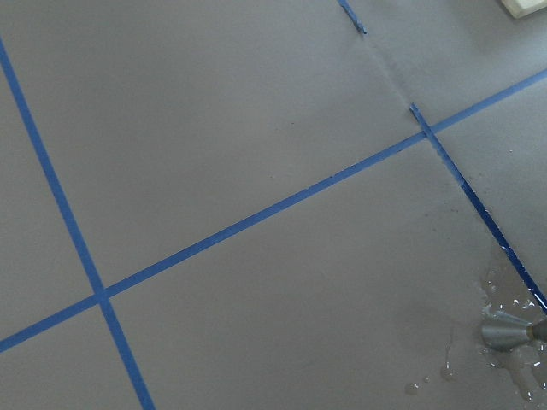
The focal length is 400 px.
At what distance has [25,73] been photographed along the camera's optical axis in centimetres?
44.1

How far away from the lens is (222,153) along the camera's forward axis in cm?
44.0

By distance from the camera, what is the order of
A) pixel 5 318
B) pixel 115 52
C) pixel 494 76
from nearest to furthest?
pixel 5 318
pixel 115 52
pixel 494 76

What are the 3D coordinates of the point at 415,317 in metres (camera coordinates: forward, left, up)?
(0.411, -0.147, -0.114)

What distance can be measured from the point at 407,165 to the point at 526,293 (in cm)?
18.9

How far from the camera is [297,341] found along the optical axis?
39.3 centimetres

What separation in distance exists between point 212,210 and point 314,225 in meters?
0.111

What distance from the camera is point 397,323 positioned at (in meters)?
0.407

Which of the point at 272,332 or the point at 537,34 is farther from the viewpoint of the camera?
the point at 537,34

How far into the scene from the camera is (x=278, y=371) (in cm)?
38.3

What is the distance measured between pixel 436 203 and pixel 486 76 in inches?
7.66

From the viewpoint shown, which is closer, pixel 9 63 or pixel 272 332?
pixel 272 332

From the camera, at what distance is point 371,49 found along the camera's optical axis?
0.500m

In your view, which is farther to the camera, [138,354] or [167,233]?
[167,233]

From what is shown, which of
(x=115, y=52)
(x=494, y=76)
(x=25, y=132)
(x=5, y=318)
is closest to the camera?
(x=5, y=318)

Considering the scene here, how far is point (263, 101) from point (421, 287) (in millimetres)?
271

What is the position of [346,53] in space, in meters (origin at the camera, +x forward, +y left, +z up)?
(0.494, -0.090, 0.192)

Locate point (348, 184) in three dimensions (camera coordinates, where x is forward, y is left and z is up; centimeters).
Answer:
(44.5, -8.3, 2.6)

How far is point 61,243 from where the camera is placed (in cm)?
39.4

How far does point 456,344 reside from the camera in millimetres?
407

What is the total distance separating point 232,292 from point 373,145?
0.230 meters

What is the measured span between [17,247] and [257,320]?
24.7 cm

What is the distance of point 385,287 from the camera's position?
1.367ft
